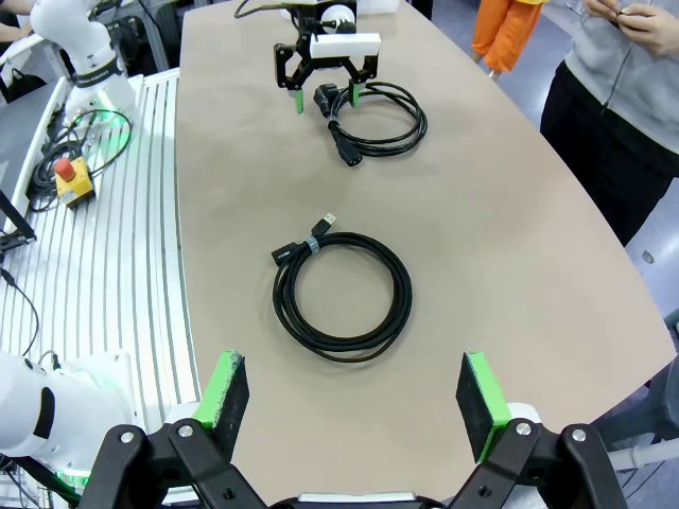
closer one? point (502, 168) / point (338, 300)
When point (502, 168) and point (338, 300) are compared by distance to the camera, the closer is point (338, 300).

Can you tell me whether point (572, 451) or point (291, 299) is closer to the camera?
Of the two, point (572, 451) and point (291, 299), the one nearest the camera is point (572, 451).

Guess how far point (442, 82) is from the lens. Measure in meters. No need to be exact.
From the viewpoint of this photo, point (442, 82) is 0.65 m away.

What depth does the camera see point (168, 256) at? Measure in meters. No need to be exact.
Measured from the camera, point (168, 256) is 0.62 m away.

